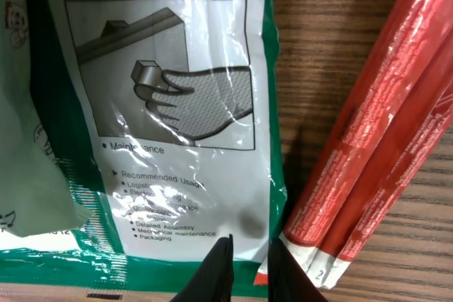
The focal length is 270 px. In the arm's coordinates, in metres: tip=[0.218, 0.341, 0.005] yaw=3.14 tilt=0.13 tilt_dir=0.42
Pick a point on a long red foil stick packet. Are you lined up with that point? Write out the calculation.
Long red foil stick packet: at (424, 117)
Where the gripper would land: (251, 235)
Gap right in the image ~ 0.047 m
Gap up in the image ~ 0.049 m
Image right, in the arm's axes = (cos(yaw), sin(yaw)) = (cos(3.14), sin(3.14)) = (-1.000, 0.002)
Image up, in the arm's axes = (-sin(yaw), cos(yaw)) = (-0.002, -1.000)
Move = gap right * image right + gap up * image up = 0.047 * (-1.000, 0.002) + 0.049 * (-0.002, -1.000) = (-0.047, -0.049) m
Target = tip + move = (0.218, 0.341) + (-0.047, -0.049) = (0.171, 0.292) m
Distance to move = sqrt((-0.047)**2 + (-0.049)**2) = 0.068 m
Lined up (within 0.02 m)? 0.068 >= 0.02, so no
